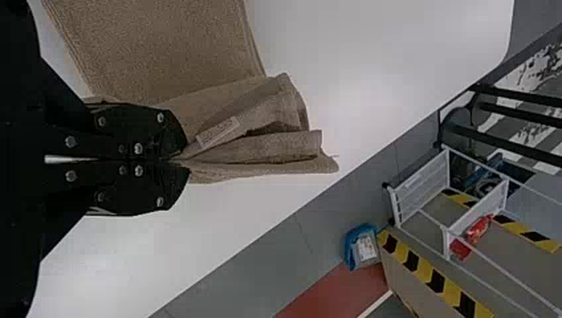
So how far away from us is the surface at (430, 281) in this picture?

1.80 m

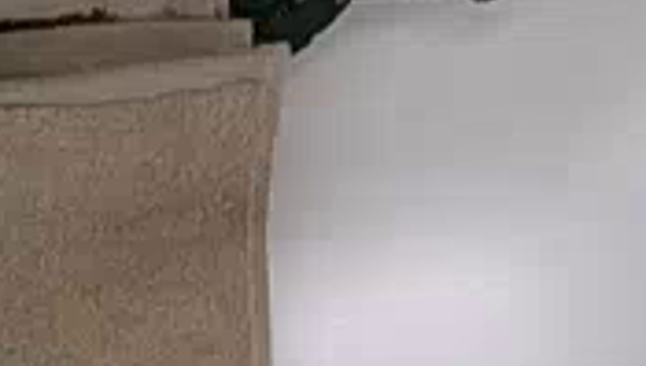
So how far away from us is the surface at (1, 290) in this picture?

0.26 m

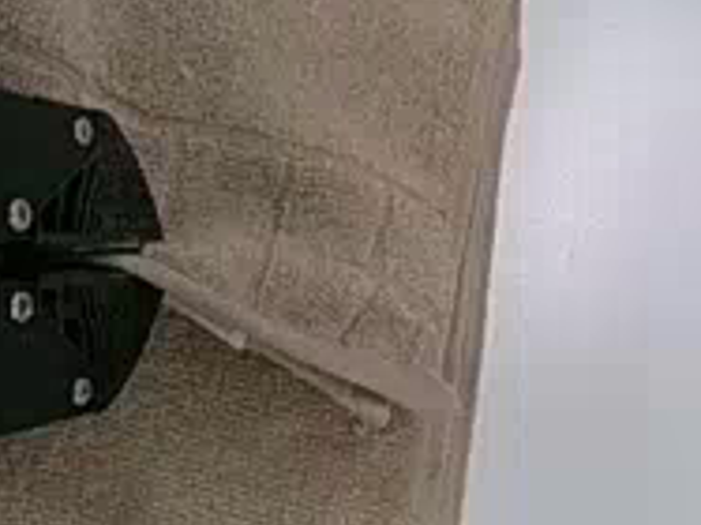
So how far away from us is the surface at (650, 174) in this picture?

0.30 m

